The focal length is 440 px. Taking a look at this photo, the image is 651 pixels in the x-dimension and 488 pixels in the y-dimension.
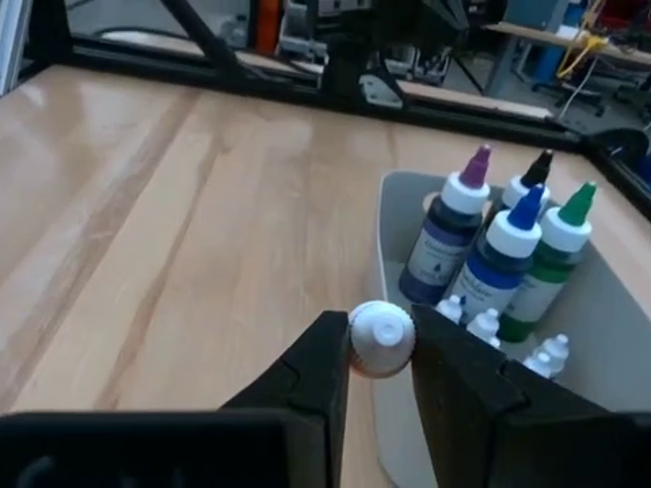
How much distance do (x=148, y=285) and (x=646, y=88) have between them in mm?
4355

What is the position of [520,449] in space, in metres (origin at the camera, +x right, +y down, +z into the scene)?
(0.024, 0.025, 0.052)

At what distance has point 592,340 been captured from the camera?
26.1cm

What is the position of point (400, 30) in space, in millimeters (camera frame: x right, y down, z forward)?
(62, -176, 358)

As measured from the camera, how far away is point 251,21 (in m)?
2.320

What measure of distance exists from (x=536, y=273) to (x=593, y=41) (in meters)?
2.182

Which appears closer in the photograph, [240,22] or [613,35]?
[613,35]

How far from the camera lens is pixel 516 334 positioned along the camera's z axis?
0.969ft

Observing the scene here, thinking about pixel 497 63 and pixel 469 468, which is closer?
pixel 469 468

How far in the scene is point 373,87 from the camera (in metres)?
0.597

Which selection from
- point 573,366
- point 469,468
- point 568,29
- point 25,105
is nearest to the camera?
point 469,468

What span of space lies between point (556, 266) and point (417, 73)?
1.982m

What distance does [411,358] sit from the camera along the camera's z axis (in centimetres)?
9.7

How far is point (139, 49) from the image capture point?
1.903 feet

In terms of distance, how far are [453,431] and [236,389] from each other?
0.190m

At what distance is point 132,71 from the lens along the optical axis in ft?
1.803

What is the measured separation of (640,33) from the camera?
2146mm

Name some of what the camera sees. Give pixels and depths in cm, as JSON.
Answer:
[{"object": "white cap", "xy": [379, 335], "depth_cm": 8.4}]
